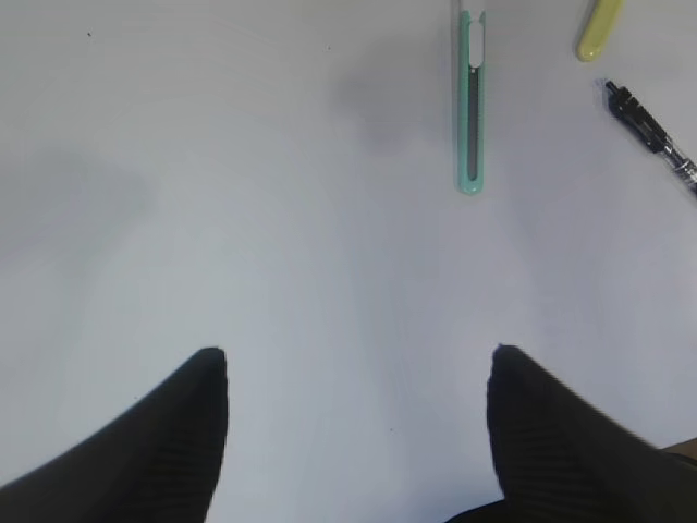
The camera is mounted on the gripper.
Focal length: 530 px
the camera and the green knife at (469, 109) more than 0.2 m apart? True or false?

True

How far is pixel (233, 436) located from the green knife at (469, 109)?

About 0.256 m, straight-line.

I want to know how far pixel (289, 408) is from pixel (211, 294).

The distance is about 0.087 m.

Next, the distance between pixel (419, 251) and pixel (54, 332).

0.230 m or so.

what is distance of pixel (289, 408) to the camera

Its depth is about 0.342 m.

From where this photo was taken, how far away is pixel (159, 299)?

I'd estimate 0.333 m.

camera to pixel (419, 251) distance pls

Somewhere near 0.349 m.

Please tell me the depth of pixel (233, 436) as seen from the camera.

I'd say 0.339 m.

